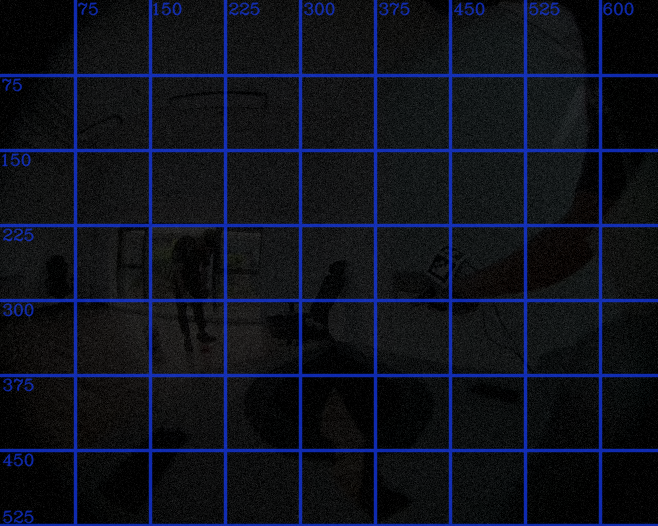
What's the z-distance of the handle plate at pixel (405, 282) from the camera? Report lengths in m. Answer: Approximately 0.62 metres
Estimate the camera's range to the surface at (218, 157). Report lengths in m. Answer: Approximately 2.25 metres
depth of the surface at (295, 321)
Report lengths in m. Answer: Approximately 1.51 metres
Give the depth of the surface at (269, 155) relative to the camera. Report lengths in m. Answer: Approximately 2.57 metres
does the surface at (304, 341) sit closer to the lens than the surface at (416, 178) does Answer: Nope
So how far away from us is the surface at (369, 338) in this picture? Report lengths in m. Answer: Approximately 1.29 metres
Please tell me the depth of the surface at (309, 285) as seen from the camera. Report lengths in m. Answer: Approximately 2.96 metres
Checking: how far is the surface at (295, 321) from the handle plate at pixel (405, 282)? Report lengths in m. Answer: Approximately 1.22 metres
